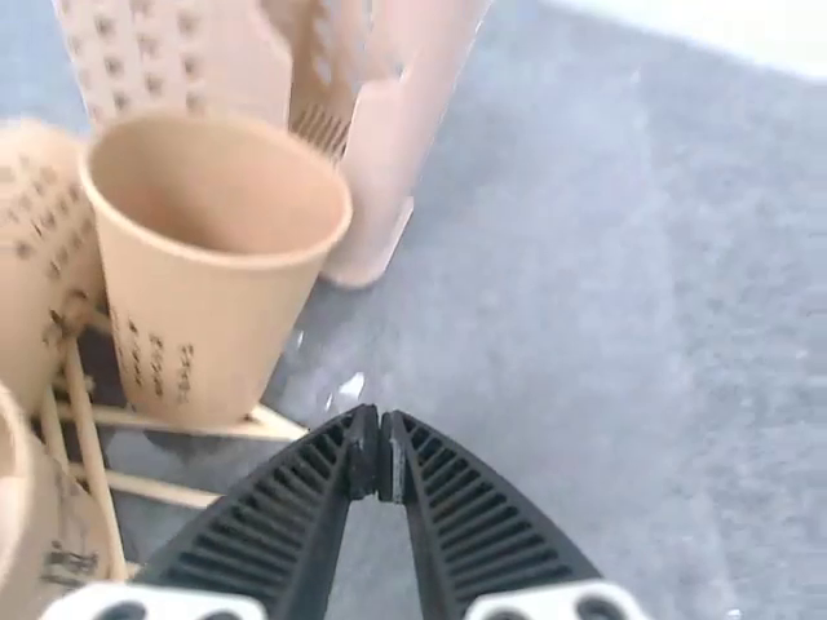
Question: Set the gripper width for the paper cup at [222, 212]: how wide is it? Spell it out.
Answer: Seven centimetres.

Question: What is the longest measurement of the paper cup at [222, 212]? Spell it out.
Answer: Ten centimetres.

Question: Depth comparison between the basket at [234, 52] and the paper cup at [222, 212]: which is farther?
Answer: The paper cup.

